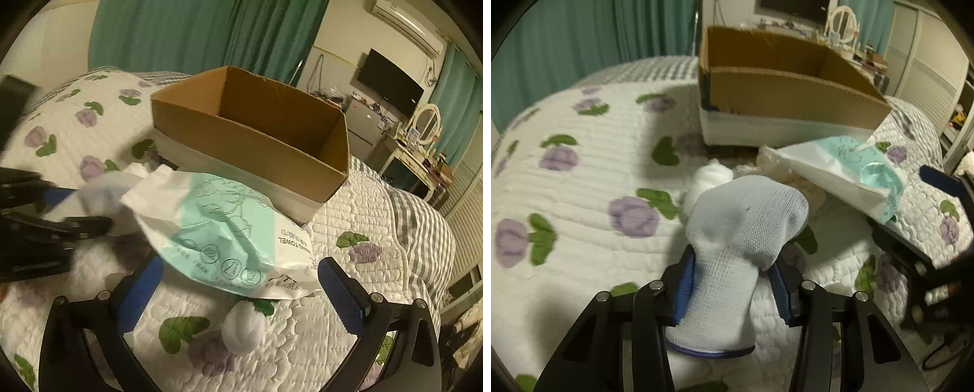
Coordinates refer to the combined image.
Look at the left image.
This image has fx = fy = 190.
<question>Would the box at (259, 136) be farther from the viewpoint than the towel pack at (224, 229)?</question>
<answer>yes</answer>
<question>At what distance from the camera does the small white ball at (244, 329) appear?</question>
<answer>Approximately 11.2 cm.</answer>
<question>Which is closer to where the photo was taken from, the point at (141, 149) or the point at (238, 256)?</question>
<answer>The point at (238, 256), it seems.</answer>
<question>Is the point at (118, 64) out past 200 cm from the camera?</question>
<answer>no</answer>
